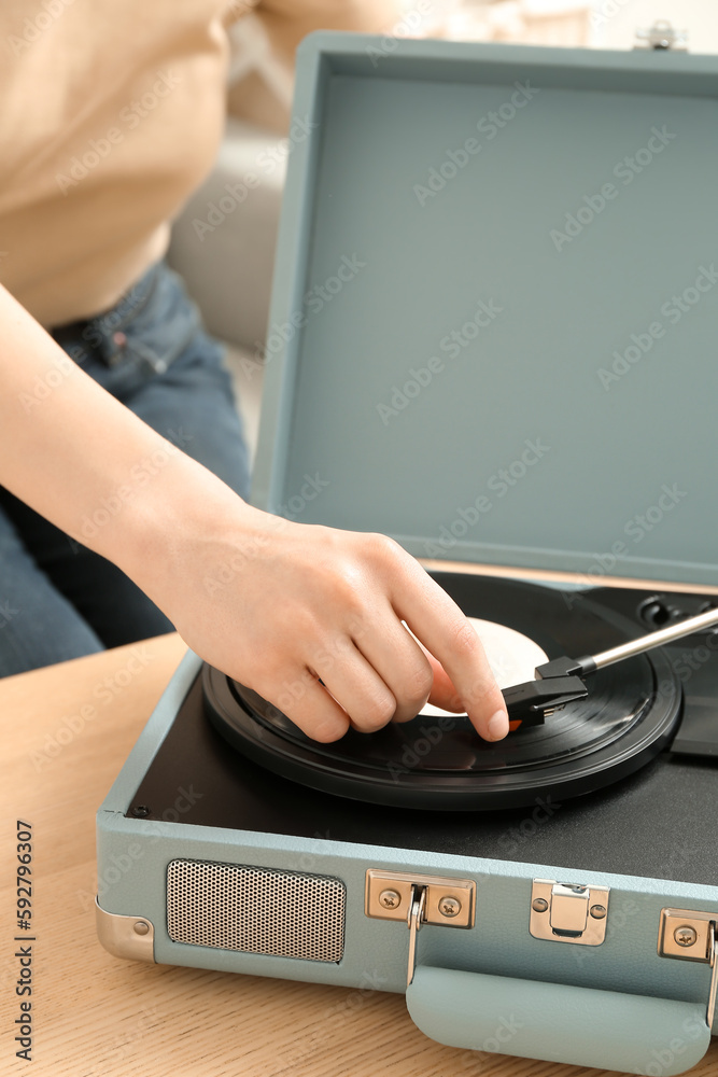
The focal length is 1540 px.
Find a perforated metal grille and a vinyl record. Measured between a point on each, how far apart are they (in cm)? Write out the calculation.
Perforated metal grille: pixel (255, 910), depth ≈ 71.8 cm
Vinyl record: pixel (452, 741), depth ≈ 78.4 cm
Difference in the image plane ≈ 11.9 cm
Depth difference = 78.4 − 71.8 = 6.6 cm
Straight-line distance = √(difference in the image plane² + depth difference²) = √(11.9² + 6.6²) = 13.6 cm
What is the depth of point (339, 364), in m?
1.069
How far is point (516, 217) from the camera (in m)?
1.051
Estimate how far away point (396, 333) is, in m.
1.070
